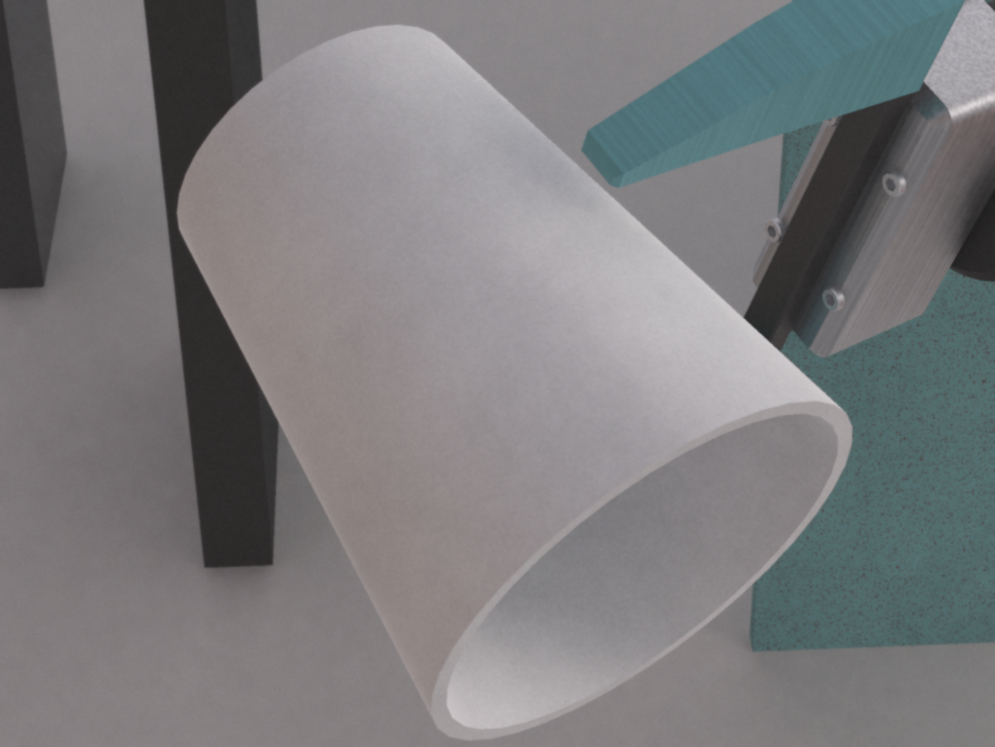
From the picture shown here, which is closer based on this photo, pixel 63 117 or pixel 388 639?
pixel 388 639

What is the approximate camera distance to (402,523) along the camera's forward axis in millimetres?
399

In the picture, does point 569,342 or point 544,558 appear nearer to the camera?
point 569,342

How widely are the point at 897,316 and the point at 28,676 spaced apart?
154.4cm

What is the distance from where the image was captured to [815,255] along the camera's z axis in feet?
1.587

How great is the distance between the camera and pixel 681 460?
45.7 cm

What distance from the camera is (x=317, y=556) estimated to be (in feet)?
6.812

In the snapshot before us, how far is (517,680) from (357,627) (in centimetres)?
157.4

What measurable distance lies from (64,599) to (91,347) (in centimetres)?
34.7

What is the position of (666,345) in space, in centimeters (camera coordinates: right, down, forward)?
(2.7, -0.4, 39.6)

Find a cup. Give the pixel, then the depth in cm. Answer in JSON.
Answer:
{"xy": [496, 380], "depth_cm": 39.4}

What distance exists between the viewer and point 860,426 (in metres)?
1.848

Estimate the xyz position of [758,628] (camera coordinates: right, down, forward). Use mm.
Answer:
(204, 200, 1965)

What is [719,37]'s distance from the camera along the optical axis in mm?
2764

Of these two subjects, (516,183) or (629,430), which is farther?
(516,183)

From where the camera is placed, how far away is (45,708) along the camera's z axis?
1.937 metres

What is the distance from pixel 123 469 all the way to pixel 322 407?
1783mm

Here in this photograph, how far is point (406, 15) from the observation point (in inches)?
110.73
